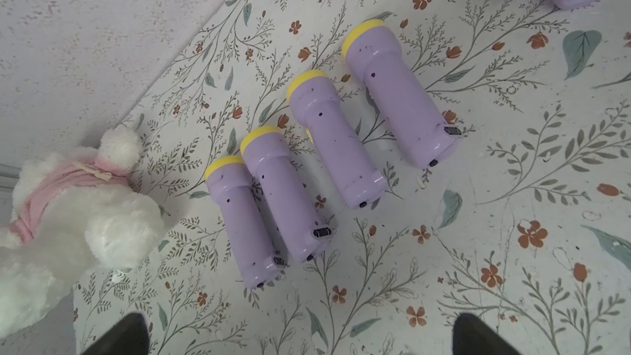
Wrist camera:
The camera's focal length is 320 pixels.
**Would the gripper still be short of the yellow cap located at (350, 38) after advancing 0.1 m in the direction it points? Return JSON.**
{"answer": true}

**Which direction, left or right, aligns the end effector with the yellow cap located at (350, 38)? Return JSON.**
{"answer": "right"}

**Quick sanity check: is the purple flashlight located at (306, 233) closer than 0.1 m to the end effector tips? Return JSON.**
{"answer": false}

